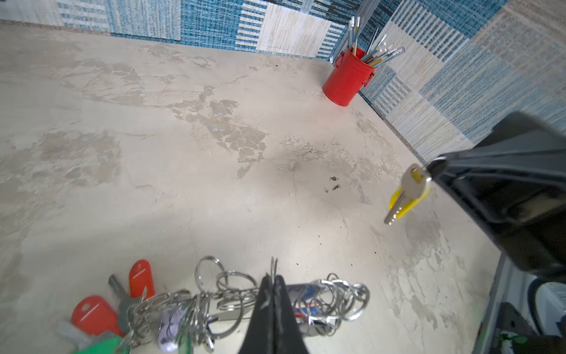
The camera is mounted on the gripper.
Operator: Find any keys. Give the pixel, then the depth in cm.
Robot: x=409, y=189, 14.5 cm
Operator: From the camera, how far is the spot at pixel x=285, y=223 (cm)? Reply in plain English.
Robot: About 29.4 cm.
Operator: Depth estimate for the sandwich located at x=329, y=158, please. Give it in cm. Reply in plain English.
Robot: I can't find the sandwich in this picture.
